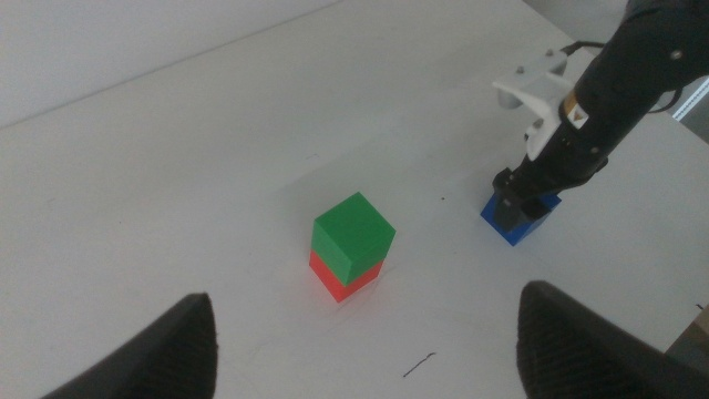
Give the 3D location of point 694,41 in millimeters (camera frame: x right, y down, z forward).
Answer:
(203, -94, 300)

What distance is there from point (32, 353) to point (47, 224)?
13.5cm

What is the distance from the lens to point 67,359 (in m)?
0.443

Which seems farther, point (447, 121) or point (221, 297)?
point (447, 121)

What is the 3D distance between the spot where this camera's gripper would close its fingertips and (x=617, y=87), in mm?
314

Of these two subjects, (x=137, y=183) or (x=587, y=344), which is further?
(x=137, y=183)

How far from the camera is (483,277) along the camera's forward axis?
1.744 feet

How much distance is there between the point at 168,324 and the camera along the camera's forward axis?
10.0 cm

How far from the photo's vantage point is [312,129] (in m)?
0.648

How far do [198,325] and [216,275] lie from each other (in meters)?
0.412

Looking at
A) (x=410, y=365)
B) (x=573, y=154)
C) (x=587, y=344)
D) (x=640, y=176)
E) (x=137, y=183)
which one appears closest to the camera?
(x=587, y=344)

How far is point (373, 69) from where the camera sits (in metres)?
0.724

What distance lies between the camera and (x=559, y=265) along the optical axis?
0.549 meters

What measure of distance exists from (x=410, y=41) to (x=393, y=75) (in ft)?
0.269

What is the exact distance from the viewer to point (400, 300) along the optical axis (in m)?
0.507

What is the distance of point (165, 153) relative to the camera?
58.9cm

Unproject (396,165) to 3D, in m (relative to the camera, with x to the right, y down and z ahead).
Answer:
(0.052, -0.042, 0.627)

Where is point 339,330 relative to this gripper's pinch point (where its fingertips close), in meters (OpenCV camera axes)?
(-0.018, 0.095, 0.362)

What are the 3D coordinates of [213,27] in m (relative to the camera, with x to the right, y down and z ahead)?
(-0.176, -0.214, 0.626)

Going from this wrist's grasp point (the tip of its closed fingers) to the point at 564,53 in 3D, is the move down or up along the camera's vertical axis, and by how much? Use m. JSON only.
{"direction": "up", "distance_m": 0.170}

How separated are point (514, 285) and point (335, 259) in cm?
21.1

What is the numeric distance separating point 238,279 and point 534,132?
0.316 metres

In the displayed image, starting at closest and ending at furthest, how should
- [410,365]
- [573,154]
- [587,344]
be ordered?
1. [587,344]
2. [573,154]
3. [410,365]

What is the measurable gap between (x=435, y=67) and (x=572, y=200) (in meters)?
0.273

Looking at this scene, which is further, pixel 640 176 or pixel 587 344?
pixel 640 176

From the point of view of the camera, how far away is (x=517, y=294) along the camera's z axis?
0.523 meters

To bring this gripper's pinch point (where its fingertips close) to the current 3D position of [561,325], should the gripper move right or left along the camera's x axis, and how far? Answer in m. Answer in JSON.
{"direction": "right", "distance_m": 0.036}
